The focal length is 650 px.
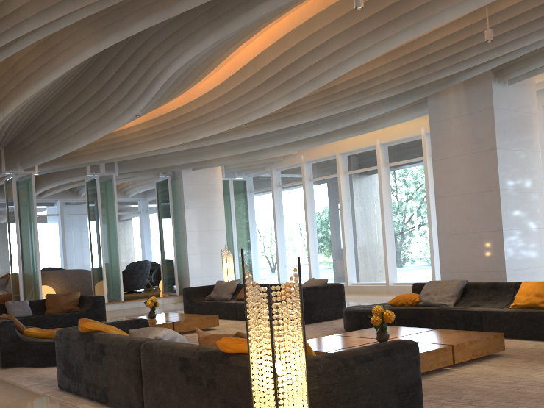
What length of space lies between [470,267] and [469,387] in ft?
18.3

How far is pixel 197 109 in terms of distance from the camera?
480 inches

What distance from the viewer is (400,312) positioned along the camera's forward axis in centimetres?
823

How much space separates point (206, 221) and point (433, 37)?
1023 centimetres

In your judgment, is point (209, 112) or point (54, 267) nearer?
point (209, 112)

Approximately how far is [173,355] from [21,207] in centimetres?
1290

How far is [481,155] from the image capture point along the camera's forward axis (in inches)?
397

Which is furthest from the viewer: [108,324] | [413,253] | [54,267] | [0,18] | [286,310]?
[54,267]

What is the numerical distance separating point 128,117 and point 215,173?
7297 mm

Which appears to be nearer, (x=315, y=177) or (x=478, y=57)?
(x=478, y=57)

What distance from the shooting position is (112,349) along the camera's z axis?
513 centimetres

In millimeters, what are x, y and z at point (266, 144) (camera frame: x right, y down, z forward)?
(-118, -1325, 14706)

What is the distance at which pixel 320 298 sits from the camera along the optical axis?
10145mm

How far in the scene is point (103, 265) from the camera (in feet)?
53.4

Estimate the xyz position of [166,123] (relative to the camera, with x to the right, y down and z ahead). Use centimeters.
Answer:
(-207, -157, 1308)

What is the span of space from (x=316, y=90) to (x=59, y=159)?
712 centimetres

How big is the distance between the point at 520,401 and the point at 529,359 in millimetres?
1624

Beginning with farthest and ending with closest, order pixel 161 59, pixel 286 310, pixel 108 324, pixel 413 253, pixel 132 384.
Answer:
pixel 413 253, pixel 161 59, pixel 108 324, pixel 132 384, pixel 286 310

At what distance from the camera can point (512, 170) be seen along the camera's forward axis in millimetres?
10072

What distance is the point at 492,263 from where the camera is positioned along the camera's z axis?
32.5 ft

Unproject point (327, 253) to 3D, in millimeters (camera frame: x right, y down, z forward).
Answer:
(1451, 1287, 16936)

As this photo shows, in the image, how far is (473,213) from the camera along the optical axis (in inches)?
402

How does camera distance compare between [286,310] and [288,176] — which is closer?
[286,310]
